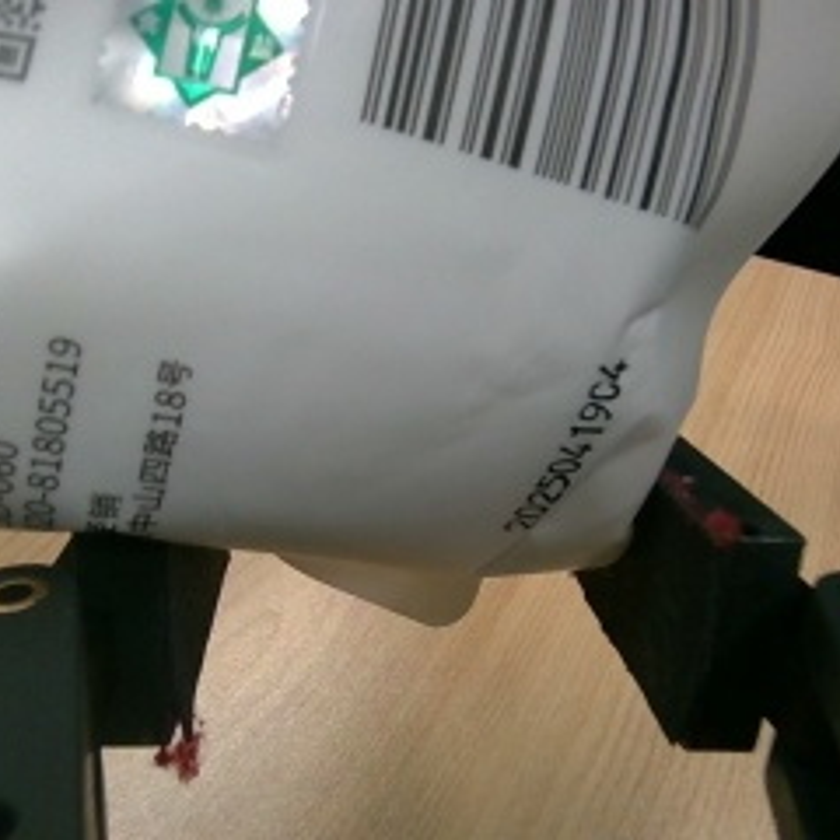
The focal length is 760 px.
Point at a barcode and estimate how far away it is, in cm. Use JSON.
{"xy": [586, 92], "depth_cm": 5.2}
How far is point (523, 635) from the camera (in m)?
0.172
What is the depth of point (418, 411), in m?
0.055
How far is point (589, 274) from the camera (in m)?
0.055
